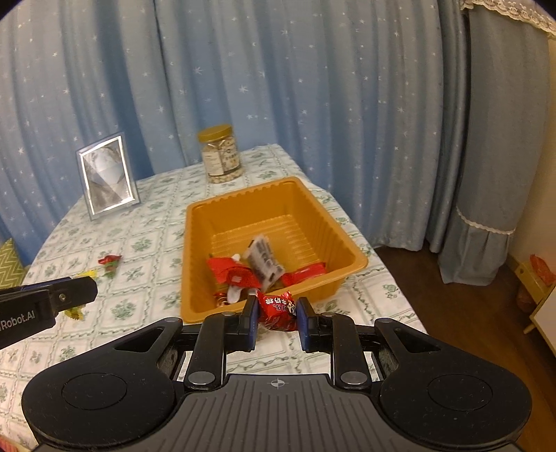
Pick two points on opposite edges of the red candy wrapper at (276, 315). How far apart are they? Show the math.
Physical size ~ 1.8 cm
Edges: (276, 296), (276, 330)
Apparent size = 330 - 296 = 34 px
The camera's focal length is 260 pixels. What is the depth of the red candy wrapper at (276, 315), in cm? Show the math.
Depth = focal length * physical size / apparent size = 260 * 1.8 / 34 = 13.8 cm
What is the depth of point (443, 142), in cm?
99.8
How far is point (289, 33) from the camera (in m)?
0.716
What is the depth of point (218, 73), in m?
0.751
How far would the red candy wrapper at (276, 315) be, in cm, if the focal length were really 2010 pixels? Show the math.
Depth = focal length * physical size / apparent size = 2010 * 1.8 / 34 = 106.4 cm
